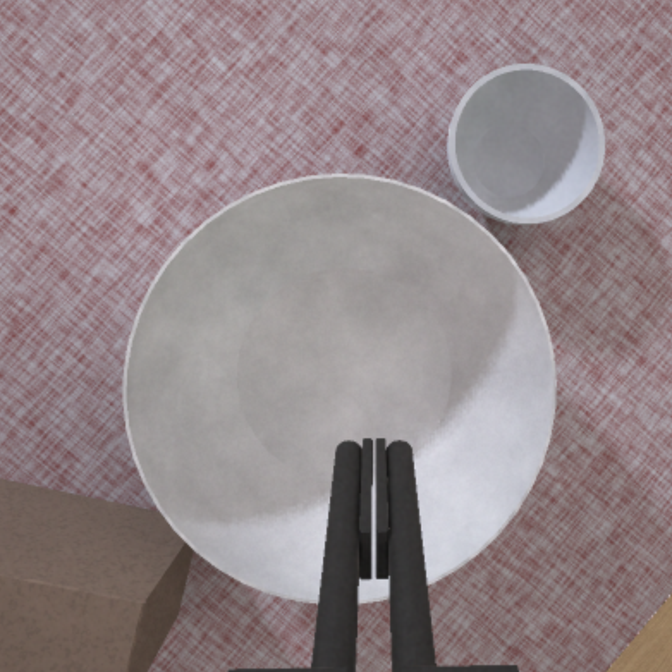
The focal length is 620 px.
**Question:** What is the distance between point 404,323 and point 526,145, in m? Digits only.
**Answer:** 0.124

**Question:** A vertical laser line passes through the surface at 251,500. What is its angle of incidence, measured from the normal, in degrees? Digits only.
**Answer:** 52

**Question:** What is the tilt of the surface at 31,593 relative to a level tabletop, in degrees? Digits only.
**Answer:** 0

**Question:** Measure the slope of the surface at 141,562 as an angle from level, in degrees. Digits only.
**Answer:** 90

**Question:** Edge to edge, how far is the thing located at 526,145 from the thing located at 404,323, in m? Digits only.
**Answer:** 0.019

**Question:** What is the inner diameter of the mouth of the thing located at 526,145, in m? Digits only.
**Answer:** 0.075

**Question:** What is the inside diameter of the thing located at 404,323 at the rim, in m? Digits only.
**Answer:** 0.193

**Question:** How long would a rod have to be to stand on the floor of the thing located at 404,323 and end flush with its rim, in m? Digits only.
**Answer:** 0.066

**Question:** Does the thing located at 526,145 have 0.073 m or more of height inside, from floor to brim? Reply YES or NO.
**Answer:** NO

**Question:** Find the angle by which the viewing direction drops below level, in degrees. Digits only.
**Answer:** 87

